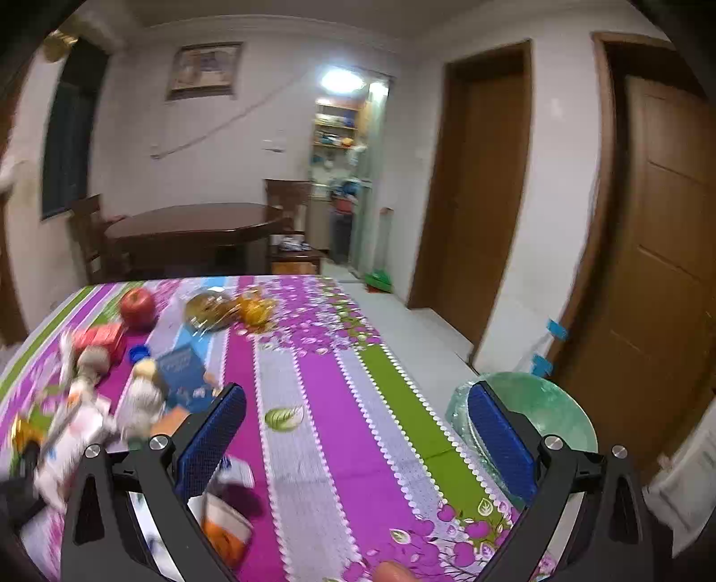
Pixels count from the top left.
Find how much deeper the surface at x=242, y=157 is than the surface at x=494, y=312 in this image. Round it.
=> 0.4 meters
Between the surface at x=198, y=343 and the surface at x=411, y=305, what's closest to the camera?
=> the surface at x=198, y=343
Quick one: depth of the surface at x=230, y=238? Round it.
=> 1.1 meters
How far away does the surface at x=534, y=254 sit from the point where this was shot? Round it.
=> 1.2 meters
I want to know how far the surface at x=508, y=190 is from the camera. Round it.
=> 1.5 meters
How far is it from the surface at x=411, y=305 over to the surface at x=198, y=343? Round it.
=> 2.2 meters
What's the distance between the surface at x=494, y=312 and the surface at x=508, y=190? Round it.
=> 0.8 meters
